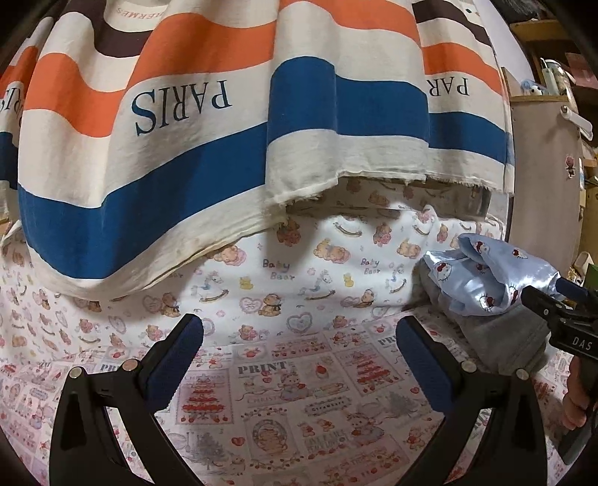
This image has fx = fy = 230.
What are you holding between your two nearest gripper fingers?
Nothing; the two fingers are open and there is only empty space between them.
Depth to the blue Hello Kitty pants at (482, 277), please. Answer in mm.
208 millimetres
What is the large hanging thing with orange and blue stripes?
It is a draped piece of striped fabric with lettering printed on it.
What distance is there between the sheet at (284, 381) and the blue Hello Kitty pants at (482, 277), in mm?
256 millimetres
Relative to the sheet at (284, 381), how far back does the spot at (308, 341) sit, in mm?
65 millimetres
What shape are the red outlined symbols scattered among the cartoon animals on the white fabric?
Heart-shaped
